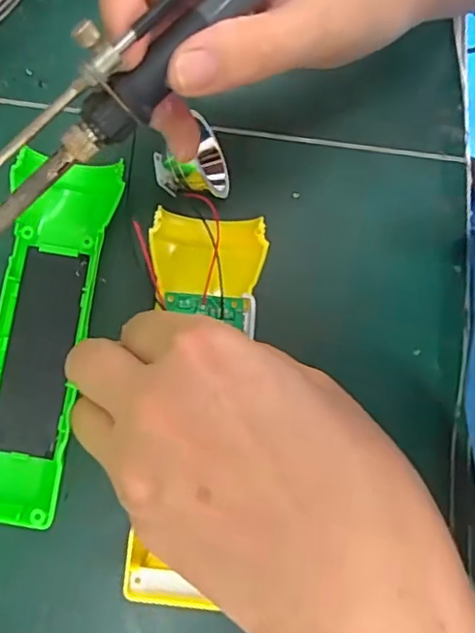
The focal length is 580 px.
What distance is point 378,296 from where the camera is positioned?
29.9cm

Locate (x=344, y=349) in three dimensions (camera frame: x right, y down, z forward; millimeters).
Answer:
(49, 13, 293)

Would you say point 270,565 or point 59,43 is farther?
point 59,43

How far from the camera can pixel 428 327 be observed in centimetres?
29.9

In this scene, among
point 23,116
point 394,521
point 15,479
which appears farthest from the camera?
point 23,116

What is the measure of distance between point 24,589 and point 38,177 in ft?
0.593

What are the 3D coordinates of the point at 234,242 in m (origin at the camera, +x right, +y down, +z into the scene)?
(-0.002, -0.037, 0.279)

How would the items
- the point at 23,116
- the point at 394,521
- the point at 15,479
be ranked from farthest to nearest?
the point at 23,116, the point at 15,479, the point at 394,521

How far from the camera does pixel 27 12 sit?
286 mm

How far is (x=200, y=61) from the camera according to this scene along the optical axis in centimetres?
17.4

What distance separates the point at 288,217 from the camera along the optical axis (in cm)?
29.7

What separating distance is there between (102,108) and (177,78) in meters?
0.028

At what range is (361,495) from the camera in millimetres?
167

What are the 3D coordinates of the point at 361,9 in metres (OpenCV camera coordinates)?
(0.044, -0.110, 0.200)

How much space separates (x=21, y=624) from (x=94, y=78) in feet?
0.749

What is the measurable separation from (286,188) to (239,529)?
0.178 metres

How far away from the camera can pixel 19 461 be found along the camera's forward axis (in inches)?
10.16

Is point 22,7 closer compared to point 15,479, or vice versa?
point 15,479

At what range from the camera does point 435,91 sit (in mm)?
314

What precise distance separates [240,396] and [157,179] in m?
0.137

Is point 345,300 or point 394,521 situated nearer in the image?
point 394,521

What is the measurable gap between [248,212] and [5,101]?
0.462ft

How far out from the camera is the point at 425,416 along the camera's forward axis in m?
0.292
